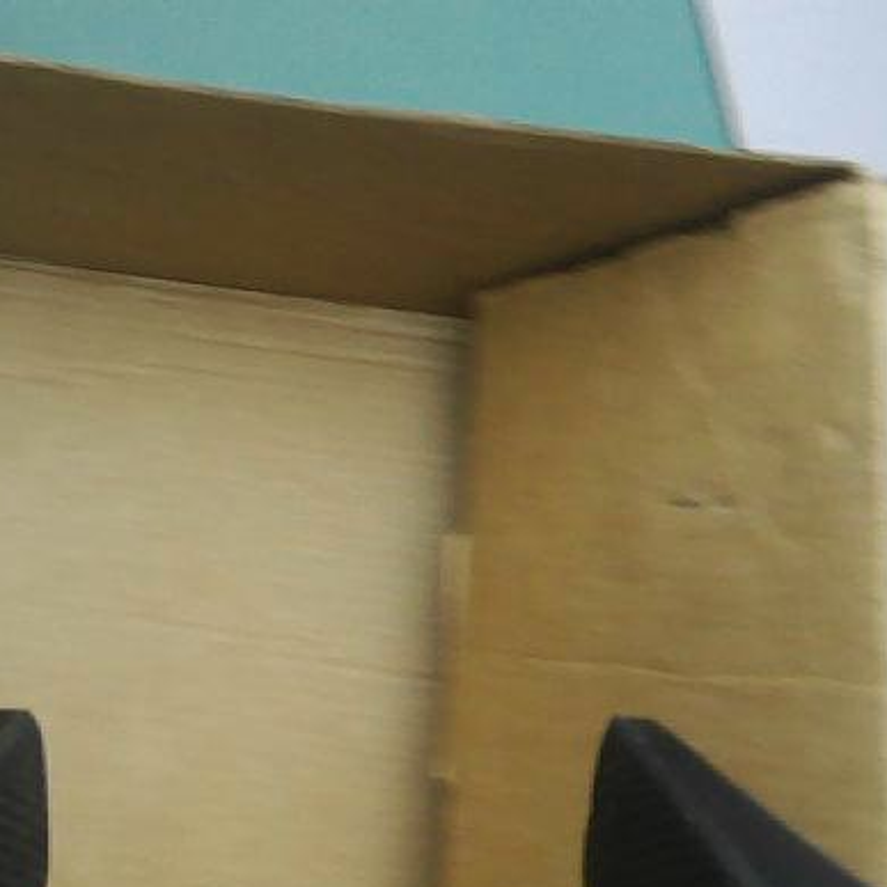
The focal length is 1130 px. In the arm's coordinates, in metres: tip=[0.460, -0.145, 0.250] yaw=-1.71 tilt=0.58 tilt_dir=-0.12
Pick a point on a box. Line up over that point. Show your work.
Box: pixel (326, 457)
Where the gripper would land: (315, 768)
Error right in the picture ≈ 0.002 m
Error up in the picture ≈ 0.082 m
Picture right, in the arm's axes = (cos(yaw), sin(yaw)) = (cos(-1.71), sin(-1.71)) = (-0.139, -0.990)
Picture up, in the arm's axes = (-sin(yaw), cos(yaw)) = (0.990, -0.139)
Move = error right · picture right + error up · picture up = 0.002 · (-0.139, -0.990) + 0.082 · (0.990, -0.139) = (0.081, -0.013) m
New position = tip + move = (0.460, -0.145) + (0.081, -0.013) = (0.541, -0.158) m
Length of the move = √(0.081² + (-0.013)²) = 0.082 m
Lined up before the move (within 0.02 m)? 0.082 ≥ 0.02, so no
